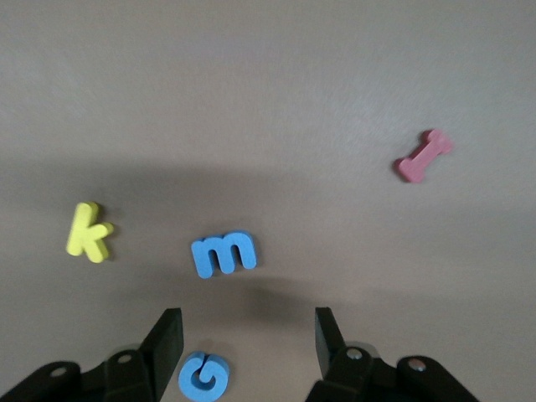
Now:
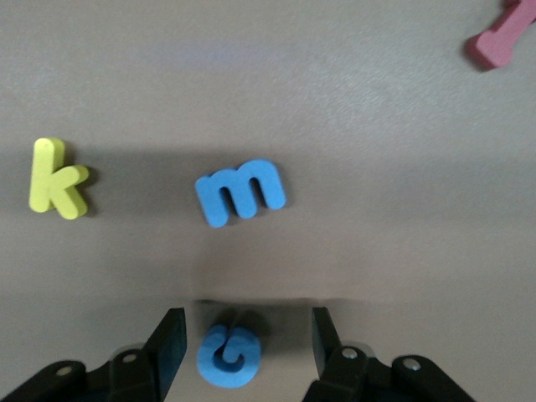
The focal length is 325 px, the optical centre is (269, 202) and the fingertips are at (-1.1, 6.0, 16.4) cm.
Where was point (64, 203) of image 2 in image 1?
[93, 251]
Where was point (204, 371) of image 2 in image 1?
[184, 387]
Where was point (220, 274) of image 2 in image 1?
[203, 312]
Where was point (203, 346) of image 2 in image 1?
[185, 367]
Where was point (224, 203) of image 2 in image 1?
[211, 261]
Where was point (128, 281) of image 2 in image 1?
[132, 311]
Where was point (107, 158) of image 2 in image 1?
[128, 219]
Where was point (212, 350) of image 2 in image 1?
[191, 371]
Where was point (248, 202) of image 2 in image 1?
[229, 262]
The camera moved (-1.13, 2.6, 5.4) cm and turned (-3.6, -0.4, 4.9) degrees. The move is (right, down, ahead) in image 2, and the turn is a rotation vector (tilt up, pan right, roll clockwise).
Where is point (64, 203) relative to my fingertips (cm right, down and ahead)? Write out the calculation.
In image 1: (93, 251)
Lens distortion: small
Without the rotation = (93, 251) rotated by (3.6, 0.4, -4.9) degrees = (101, 245)
Disparity in y = 245 − 203 = 42 px
Pixels from centre = 245 − 202 = 43 px
Depth = (focal length × move down − pixels from centre × move ahead) / disparity = (325 × 2.6 − 43 × 5.4) / 42 = (845 − 232.2) / 42 = 612.8 / 42 = 14.6 cm
Right of the camera = (x − centre x) × depth / focal length = (64 − 269) × 14.6 / 325 = -9.2 cm
Down from the camera = (y − centre y) × depth / focal length = (203 − 202) × 14.6 / 325 = 0.0 cm
From the fingertips = (right, down, depth) − fingertips = (-9.2, 0.0, 14.6) − (-1.1, 6.0, 16.4) = (-8.1, -6.0, -1.8) cm
Between the fingers? no
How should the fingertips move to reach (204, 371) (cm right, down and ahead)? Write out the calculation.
In image 1: (184, 387)
Lens distortion: small
Without the rotation = (184, 387) rotated by (3.6, 0.4, -4.9) degrees = (204, 367)
Disparity in y = 367 − 371 = -4 px, too small to triangulate
Estimated depth ≈ 16.2 cm
Right of the camera = (x − centre x) × depth / focal length = (204 − 269) × 16.2 / 325 = -3.2 cm
Down from the camera = (y − centre y) × depth / focal length = (371 − 202) × 16.2 / 325 = 8.4 cm
From the fingertips = (right, down, depth) − fingertips = (-3.2, 8.4, 16.2) − (-1.1, 6.0, 16.4) = (-2.1, 2.4, -0.2) cm
Between the fingers? no
